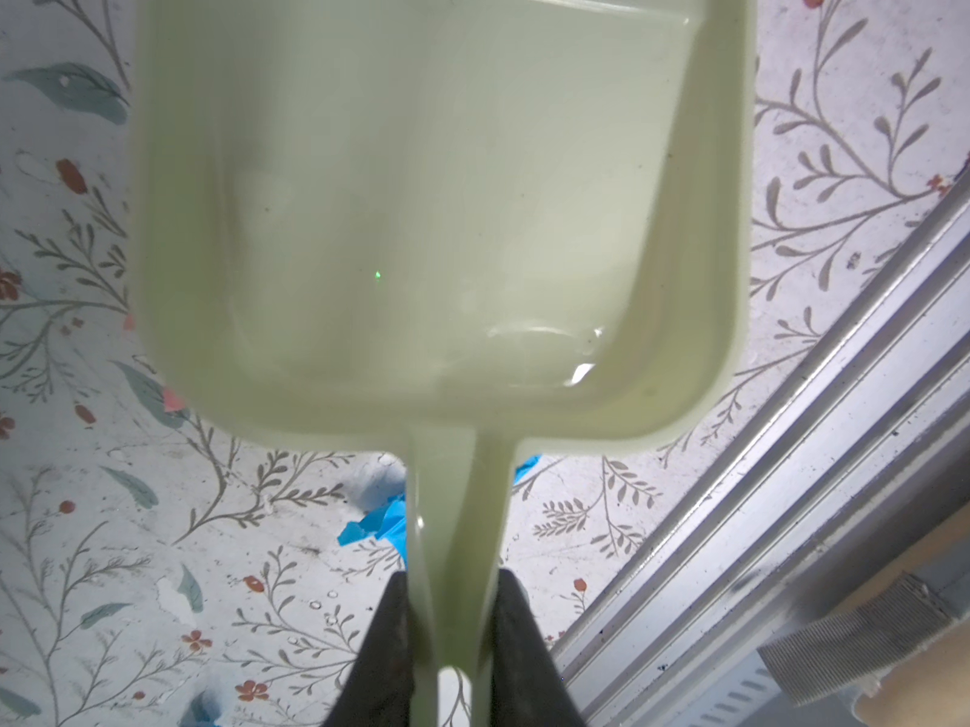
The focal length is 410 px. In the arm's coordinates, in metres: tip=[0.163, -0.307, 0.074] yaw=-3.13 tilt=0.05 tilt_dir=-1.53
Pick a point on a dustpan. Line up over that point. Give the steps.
Dustpan: at (524, 238)
Spot straight below the gripper: (447, 597)
Error right in the picture ≈ 0.020 m
Error up in the picture ≈ 0.069 m
Picture right, in the arm's axes = (cos(yaw), sin(yaw)) = (cos(-3.13), sin(-3.13)) = (-1.000, -0.012)
Picture up, in the arm's axes = (-sin(yaw), cos(yaw)) = (0.012, -1.000)
Move = error right × picture right + error up × picture up = 0.020 × (-1.000, -0.012) + 0.069 × (0.012, -1.000) = (-0.019, -0.069) m
Goal = tip + move = (0.163, -0.307) + (-0.019, -0.069) = (0.144, -0.376) m
Distance to move = √((-0.019)² + (-0.069)²) = 0.072 m
Lined up before the move (within 0.02 m)? 0.072 ≥ 0.02, so no
